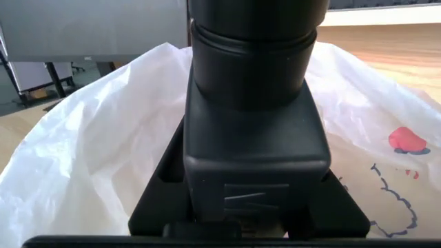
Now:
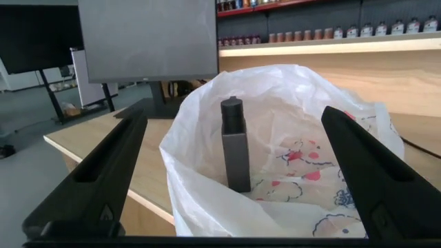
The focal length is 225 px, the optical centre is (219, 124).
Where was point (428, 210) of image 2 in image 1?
on the gripper
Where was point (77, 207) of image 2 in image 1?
on the gripper
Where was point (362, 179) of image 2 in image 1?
on the gripper
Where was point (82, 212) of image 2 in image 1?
on the gripper
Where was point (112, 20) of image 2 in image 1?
out of view
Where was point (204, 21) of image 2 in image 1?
out of view
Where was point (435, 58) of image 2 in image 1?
out of view
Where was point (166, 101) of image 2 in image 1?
hidden
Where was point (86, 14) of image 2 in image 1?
out of view
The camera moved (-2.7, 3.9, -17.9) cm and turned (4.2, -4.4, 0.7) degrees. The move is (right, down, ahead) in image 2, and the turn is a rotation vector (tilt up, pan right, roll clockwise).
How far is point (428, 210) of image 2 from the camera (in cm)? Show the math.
Same point in image 1: it moves with the camera, so can't triangulate
Depth ≈ 6.3 cm
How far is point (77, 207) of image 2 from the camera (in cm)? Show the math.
Same point in image 1: it moves with the camera, so can't triangulate
Depth ≈ 6.6 cm
